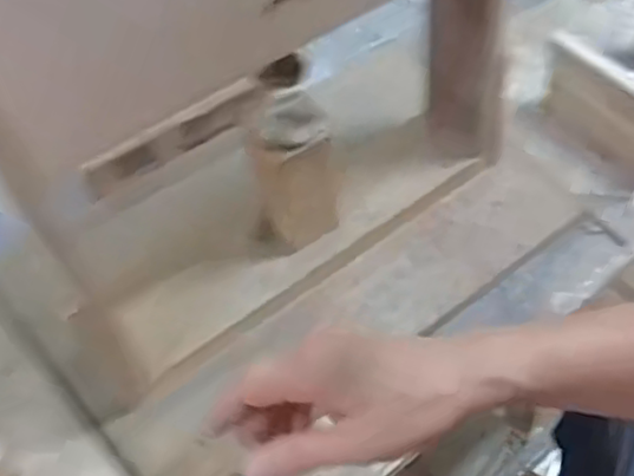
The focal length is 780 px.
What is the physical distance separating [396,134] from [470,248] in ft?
0.445

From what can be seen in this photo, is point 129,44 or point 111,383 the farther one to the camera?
point 111,383

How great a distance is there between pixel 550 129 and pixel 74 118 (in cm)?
49.0

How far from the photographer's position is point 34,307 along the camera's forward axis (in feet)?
2.256

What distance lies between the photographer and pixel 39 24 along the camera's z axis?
1.305ft

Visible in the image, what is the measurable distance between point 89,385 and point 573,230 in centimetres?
43.6

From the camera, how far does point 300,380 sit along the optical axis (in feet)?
1.398

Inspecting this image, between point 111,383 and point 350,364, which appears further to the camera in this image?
point 111,383

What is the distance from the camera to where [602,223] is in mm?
704

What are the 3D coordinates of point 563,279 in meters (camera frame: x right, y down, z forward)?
(0.224, 0.037, 0.681)

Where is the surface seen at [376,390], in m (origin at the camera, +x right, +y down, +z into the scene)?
(0.032, 0.082, 0.416)

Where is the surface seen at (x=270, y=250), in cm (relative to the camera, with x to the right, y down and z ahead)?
(-3.7, 1.2, 68.8)

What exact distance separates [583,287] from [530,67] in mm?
256

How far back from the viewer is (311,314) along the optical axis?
2.151ft

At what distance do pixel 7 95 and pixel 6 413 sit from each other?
0.336m

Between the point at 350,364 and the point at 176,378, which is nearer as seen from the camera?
the point at 350,364

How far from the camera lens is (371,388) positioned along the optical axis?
1.368ft

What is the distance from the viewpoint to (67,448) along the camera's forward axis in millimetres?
625

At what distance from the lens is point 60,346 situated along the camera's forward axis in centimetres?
66.0

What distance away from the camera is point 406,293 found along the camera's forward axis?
674 mm

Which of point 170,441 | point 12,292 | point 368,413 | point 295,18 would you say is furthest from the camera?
point 12,292

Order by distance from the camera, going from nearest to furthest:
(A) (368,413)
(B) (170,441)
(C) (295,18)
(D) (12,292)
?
(A) (368,413) < (C) (295,18) < (B) (170,441) < (D) (12,292)

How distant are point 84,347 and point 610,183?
49.0 cm
